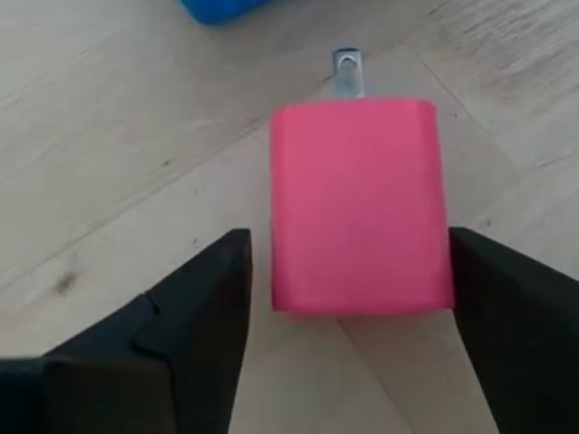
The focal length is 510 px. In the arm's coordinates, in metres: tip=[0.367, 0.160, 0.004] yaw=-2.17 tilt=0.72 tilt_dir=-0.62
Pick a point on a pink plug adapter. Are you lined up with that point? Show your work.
Pink plug adapter: pixel (362, 260)
Spot straight below the gripper: (345, 245)
Gap right in the picture ≈ 0.001 m
Gap up in the picture ≈ -0.008 m
Picture right, in the arm's axes = (cos(yaw), sin(yaw)) = (cos(-2.17), sin(-2.17)) = (-0.564, -0.826)
Picture up, in the arm's axes = (-sin(yaw), cos(yaw)) = (0.826, -0.564)
Move = gap right * picture right + gap up * picture up = 0.001 * (-0.564, -0.826) + (-0.008) * (0.826, -0.564) = (-0.007, 0.004) m
Goal = tip + move = (0.367, 0.160) + (-0.007, 0.004) = (0.360, 0.164) m
Length of the move = sqrt((-0.007)^2 + 0.004^2) = 0.008 m
Lined up (within 0.02 m)? 0.008 < 0.02, so yes
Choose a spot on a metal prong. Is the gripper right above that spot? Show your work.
Metal prong: pixel (348, 62)
Spot straight below the gripper: (345, 245)
Gap right in the picture ≈ 0.003 m
Gap up in the picture ≈ 0.048 m
Picture right, in the arm's axes = (cos(yaw), sin(yaw)) = (cos(-2.17), sin(-2.17)) = (-0.564, -0.826)
Picture up, in the arm's axes = (-sin(yaw), cos(yaw)) = (0.826, -0.564)
Move = gap right * picture right + gap up * picture up = 0.003 * (-0.564, -0.826) + 0.048 * (0.826, -0.564) = (0.038, -0.030) m
Goal = tip + move = (0.367, 0.160) + (0.038, -0.030) = (0.405, 0.130) m
Length of the move = sqrt(0.038^2 + (-0.030)^2) = 0.048 m
Lined up (within 0.02 m)? 0.048 >= 0.02, so no
